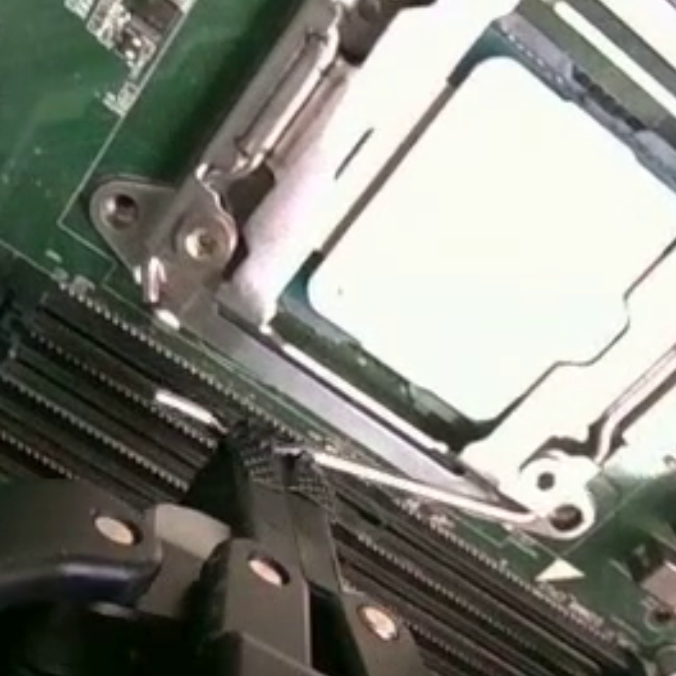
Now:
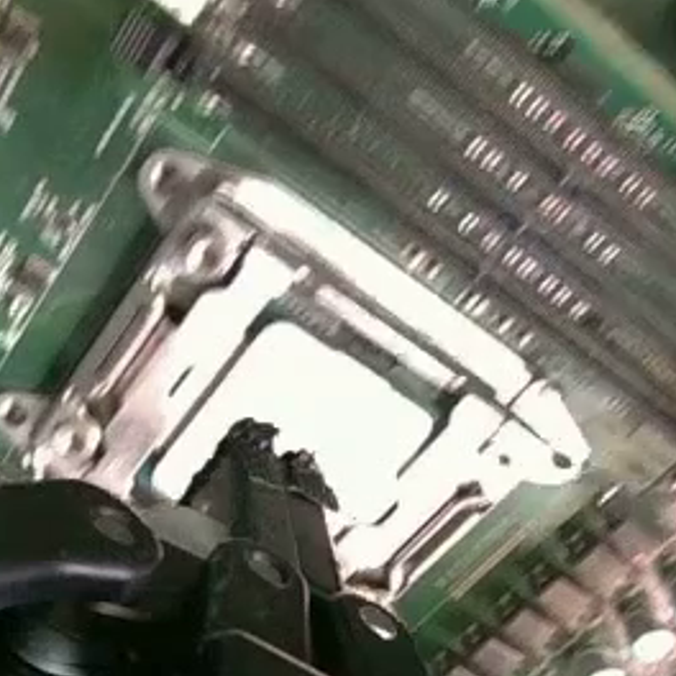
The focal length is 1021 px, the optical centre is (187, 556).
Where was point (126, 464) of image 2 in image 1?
[273, 274]
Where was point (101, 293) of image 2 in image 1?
[249, 31]
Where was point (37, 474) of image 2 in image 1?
[149, 295]
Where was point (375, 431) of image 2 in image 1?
[601, 231]
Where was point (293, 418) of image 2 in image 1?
[502, 204]
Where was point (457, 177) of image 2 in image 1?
out of view
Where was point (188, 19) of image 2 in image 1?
out of view
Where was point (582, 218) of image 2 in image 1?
out of view
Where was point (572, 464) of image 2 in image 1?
out of view
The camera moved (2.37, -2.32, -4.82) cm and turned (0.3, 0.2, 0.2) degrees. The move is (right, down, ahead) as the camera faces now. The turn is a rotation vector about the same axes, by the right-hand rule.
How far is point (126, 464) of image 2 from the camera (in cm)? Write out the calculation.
Same point in image 1: (273, 274)
Lens distortion: small
With the camera's turn undone = (273, 274) rotated by (-0.3, -0.2, -0.2) degrees = (268, 280)
Parallax in y = 280 − 464 = -184 px
Pixels from centre = 280 − 556 = -276 px
Depth = (focal length × move down − pixels from centre × move ahead) / parallax = (1021 × (-2.32) − (-276) × (-4.82)) / (-184) = (-2368.72 − 1330.32) / (-184) = -3699.04 / (-184) = 20.1 cm
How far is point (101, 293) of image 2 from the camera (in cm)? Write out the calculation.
Same point in image 1: (249, 31)
Lens distortion: small
With the camera's turn undone = (249, 31) rotated by (-0.3, -0.2, -0.2) degrees = (243, 38)
Parallax in y = 38 − 293 = -255 px
Pixels from centre = 38 − 556 = -518 px
Depth = (focal length × move down − pixels from centre × move ahead) / parallax = (1021 × (-2.32) − (-518) × (-4.82)) / (-255) = (-2368.72 − 2496.76) / (-255) = -4865.48 / (-255) = 19.1 cm
